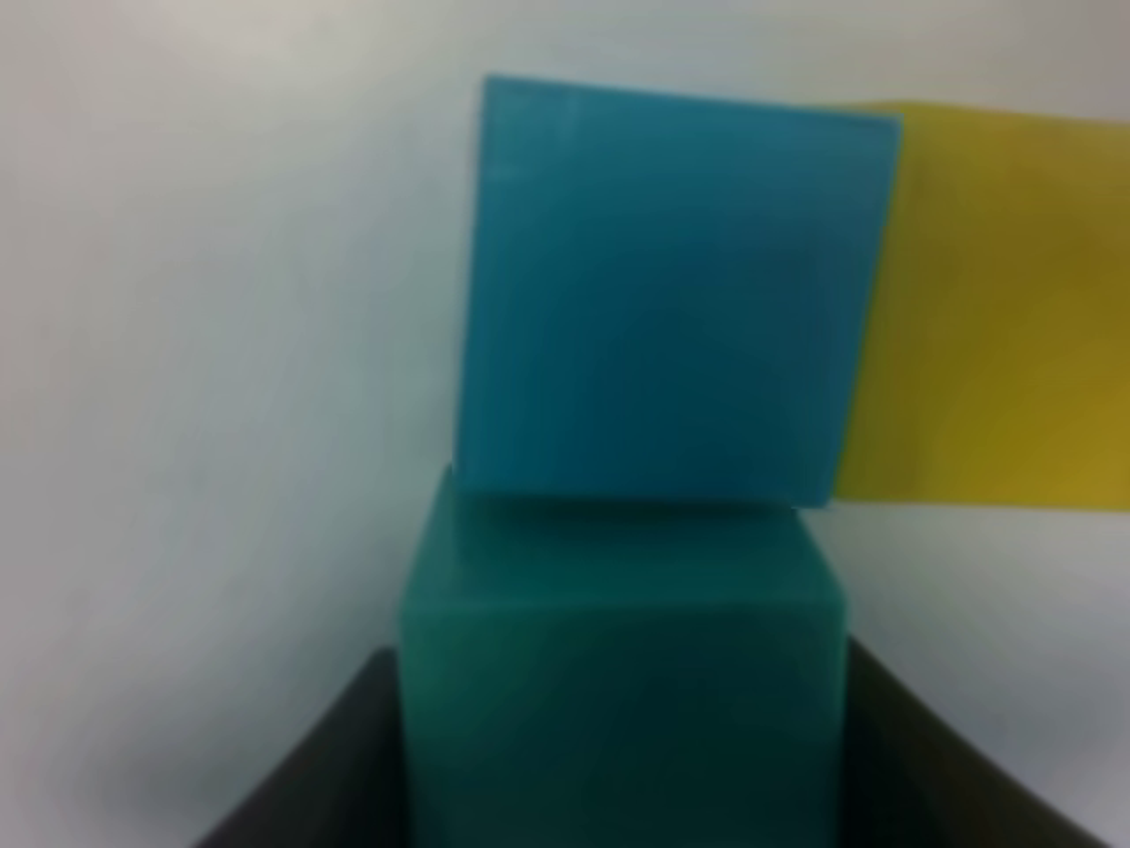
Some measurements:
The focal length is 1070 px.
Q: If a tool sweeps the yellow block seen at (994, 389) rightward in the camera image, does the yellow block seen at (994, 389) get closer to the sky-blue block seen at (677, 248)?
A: no
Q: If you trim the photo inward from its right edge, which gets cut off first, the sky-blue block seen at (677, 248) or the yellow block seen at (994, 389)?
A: the yellow block
